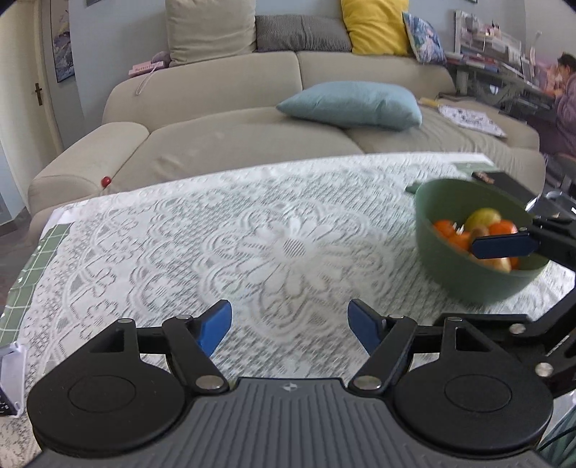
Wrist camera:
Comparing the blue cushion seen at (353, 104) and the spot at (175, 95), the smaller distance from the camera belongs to the blue cushion seen at (353, 104).
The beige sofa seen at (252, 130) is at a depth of 74.9 cm.
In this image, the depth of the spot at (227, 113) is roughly 96.5 cm.
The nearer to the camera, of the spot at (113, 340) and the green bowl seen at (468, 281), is the spot at (113, 340).
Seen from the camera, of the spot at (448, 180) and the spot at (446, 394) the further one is the spot at (448, 180).
